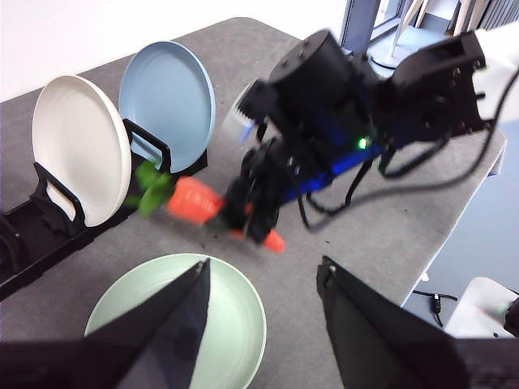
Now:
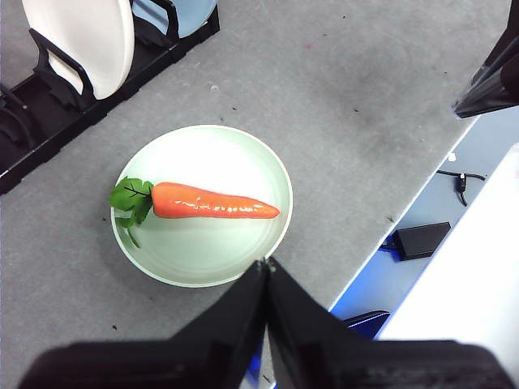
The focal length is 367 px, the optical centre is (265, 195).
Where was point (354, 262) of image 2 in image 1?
out of view
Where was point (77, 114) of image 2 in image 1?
[65, 240]
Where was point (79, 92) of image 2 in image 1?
[71, 219]
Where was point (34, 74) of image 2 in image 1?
[30, 200]
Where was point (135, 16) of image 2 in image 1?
[133, 153]
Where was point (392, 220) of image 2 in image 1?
hidden
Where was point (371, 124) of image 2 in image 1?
[342, 255]
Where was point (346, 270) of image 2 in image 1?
out of view
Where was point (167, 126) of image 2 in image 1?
[150, 253]
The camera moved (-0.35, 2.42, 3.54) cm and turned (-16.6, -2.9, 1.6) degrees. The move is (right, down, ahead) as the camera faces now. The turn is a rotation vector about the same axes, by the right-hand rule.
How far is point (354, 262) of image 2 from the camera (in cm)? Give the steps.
Same point in image 1: out of view, so can't triangulate
Depth ≈ 40.2 cm
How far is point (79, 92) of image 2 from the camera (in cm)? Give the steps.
Same point in image 1: (71, 219)
Lens distortion: small
Corrected for the turn = (71, 219) rotated by (16.6, 2.9, -1.6) degrees = (90, 117)
Parallax in y = 117 - 92 = 25 px
Pixels from centre = 117 - 195 = -78 px
Depth = (focal length * move down - pixels from centre * move ahead) / parallax = (367 * 2.42 - (-78) * 3.54) / 25 = (888.14 - (-276.12)) / 25 = 1164.26 / 25 = 46.6 cm
